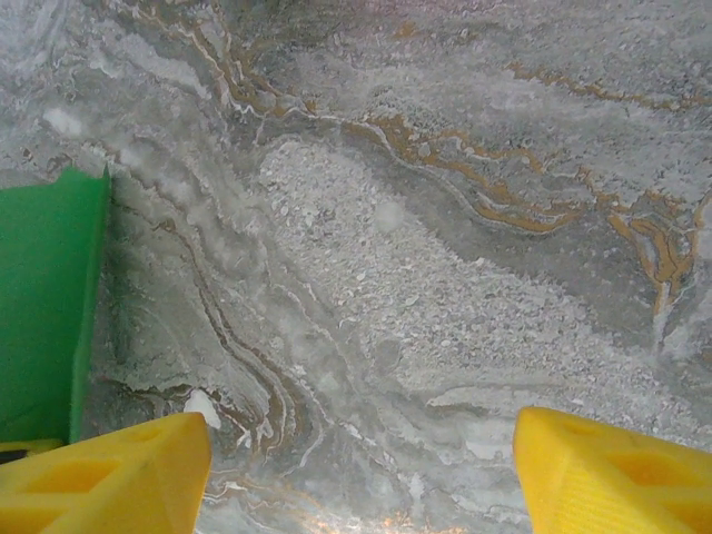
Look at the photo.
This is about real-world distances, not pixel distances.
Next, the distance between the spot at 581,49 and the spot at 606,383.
About 115 mm
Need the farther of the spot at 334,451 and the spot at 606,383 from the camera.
The spot at 334,451
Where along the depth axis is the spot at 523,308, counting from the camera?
About 155 mm
